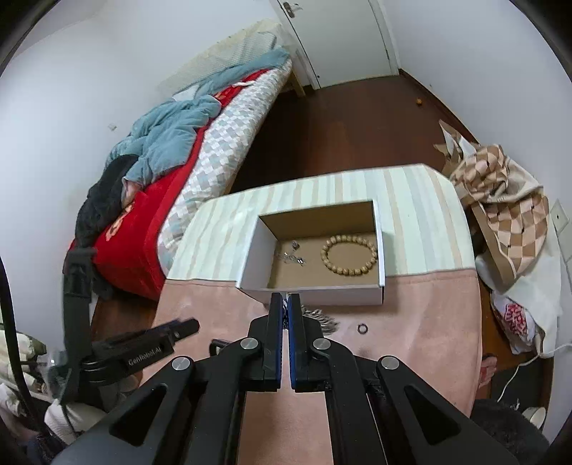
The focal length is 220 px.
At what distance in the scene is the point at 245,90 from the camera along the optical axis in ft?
3.480

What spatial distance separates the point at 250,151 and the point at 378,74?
1564 millimetres

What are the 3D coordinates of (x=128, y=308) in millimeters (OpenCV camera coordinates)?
(-1066, 443, 1185)

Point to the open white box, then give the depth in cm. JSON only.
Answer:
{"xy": [322, 295], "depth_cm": 25.1}

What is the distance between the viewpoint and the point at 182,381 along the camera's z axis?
0.182 ft

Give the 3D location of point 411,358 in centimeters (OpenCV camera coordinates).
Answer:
(15.3, 13.8, 20.6)

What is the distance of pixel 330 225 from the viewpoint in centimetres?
32.5

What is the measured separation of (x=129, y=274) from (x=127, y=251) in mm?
124

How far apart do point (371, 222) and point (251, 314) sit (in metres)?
0.227

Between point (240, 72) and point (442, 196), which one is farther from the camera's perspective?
point (240, 72)

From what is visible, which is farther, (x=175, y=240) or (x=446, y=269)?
(x=175, y=240)

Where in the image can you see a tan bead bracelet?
(349, 255)

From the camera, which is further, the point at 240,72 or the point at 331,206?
the point at 240,72

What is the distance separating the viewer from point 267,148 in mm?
1480

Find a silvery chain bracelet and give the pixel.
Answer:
(322, 320)

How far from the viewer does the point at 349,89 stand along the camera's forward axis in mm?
1616

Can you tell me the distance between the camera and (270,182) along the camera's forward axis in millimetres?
1233

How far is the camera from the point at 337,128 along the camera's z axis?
1299 mm

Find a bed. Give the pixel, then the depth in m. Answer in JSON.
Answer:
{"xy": [172, 186], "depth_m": 0.599}

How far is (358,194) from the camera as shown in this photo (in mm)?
368

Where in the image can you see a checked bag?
(508,207)

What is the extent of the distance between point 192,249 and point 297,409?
1.284 feet
